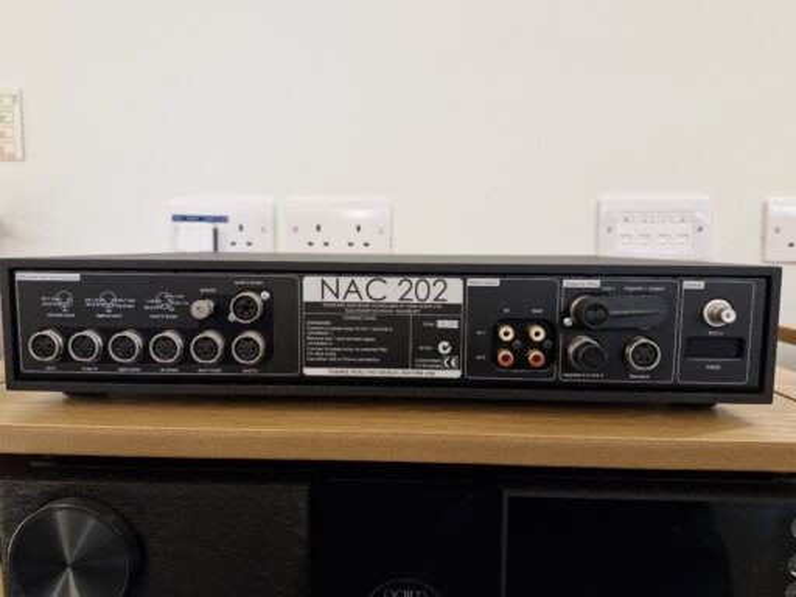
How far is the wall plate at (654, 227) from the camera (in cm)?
71.7
